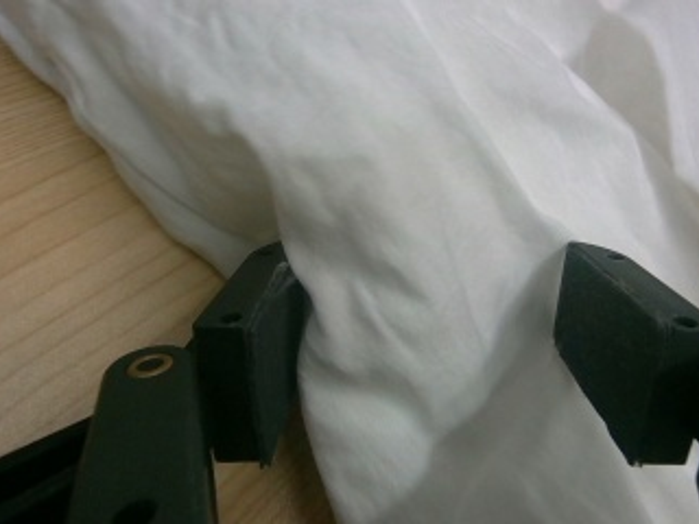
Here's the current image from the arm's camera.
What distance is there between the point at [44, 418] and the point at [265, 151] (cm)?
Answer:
6.7 cm
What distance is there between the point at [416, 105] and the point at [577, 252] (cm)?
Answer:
4.6 cm
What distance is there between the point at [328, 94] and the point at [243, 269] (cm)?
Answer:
4.0 cm
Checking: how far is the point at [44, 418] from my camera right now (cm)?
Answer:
9.6 cm
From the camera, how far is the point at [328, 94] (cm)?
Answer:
9.8 cm
